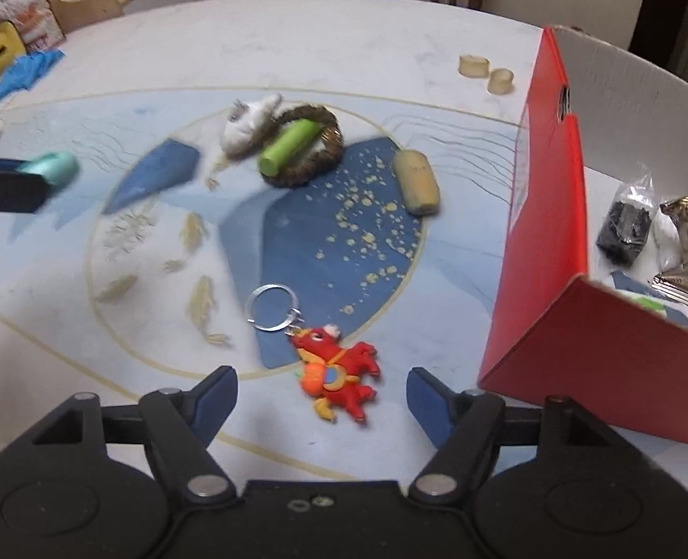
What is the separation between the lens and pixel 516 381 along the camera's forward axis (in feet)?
0.542

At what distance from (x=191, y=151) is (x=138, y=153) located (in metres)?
0.060

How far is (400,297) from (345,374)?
0.058 metres

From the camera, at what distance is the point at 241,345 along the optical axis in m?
0.206

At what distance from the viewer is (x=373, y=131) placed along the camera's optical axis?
0.294 meters

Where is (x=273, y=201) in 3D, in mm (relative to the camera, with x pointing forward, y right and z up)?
(260, -48, 54)

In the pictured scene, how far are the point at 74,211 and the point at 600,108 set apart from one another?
433mm

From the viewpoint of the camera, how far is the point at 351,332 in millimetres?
208

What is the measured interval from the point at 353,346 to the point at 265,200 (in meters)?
0.121

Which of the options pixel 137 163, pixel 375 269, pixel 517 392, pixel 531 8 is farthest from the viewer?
pixel 531 8

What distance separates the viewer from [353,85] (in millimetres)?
333

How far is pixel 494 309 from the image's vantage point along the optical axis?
0.210 meters

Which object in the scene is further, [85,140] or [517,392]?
[85,140]

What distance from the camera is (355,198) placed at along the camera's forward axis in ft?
0.844

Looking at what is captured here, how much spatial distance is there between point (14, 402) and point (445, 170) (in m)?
0.353

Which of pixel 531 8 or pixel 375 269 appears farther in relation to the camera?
pixel 531 8

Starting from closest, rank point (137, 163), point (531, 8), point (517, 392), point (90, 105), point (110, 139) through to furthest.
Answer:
1. point (517, 392)
2. point (137, 163)
3. point (110, 139)
4. point (90, 105)
5. point (531, 8)

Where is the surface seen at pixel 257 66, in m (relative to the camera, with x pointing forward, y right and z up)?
(0.367, -0.091, 0.231)

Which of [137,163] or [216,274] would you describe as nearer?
[216,274]

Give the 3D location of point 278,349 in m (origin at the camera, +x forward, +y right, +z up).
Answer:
(0.204, -0.035, -0.038)

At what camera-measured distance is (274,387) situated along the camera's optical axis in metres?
0.193

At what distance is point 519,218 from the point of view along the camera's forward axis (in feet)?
0.682

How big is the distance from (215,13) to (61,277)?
0.492 metres
